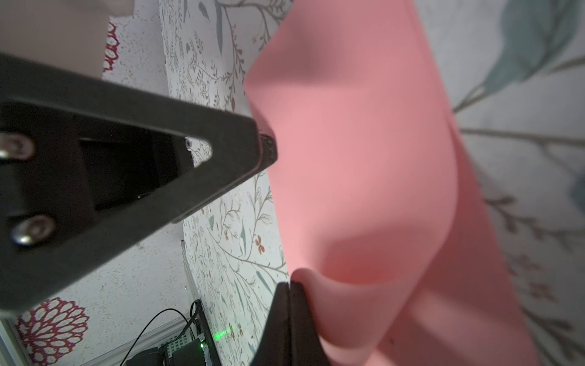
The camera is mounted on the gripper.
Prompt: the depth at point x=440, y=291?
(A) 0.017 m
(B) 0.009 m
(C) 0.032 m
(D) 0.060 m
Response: (D)

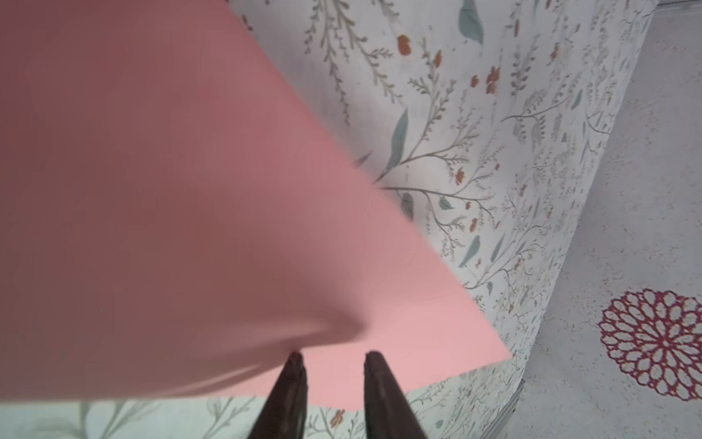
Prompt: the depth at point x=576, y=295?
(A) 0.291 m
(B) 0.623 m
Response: (B)

